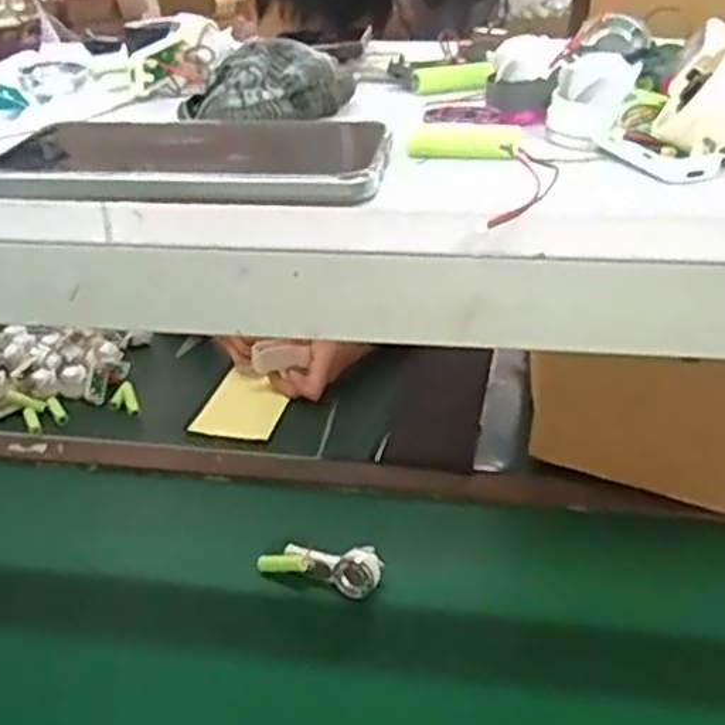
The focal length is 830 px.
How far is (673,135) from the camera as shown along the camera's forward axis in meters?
0.33

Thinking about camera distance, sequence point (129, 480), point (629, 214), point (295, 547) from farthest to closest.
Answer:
point (129, 480) → point (295, 547) → point (629, 214)

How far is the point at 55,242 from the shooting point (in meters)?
0.33

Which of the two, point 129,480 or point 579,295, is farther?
point 129,480

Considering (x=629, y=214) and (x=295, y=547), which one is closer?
(x=629, y=214)

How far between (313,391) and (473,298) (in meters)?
0.72

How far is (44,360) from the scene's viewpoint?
1050 mm

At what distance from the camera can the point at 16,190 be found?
1.088 ft

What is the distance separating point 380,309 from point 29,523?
0.69 meters

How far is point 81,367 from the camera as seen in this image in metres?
1.06

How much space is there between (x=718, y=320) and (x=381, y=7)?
80.2 centimetres

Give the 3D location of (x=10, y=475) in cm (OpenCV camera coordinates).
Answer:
(-40.3, 12.8, 92.7)

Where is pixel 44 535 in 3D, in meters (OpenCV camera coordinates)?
(-0.343, 0.186, 0.875)

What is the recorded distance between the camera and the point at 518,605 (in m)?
0.80

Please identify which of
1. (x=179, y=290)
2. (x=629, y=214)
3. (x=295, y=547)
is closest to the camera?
(x=629, y=214)

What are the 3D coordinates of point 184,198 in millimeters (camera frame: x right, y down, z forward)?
(-70, -65, 323)

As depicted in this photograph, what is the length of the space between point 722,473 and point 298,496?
42.0 cm

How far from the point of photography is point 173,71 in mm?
505

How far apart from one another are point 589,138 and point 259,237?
156 millimetres

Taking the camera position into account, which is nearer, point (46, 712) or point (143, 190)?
point (143, 190)

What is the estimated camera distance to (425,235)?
319 mm

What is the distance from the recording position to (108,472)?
3.031 feet

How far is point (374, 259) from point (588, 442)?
57.2 cm
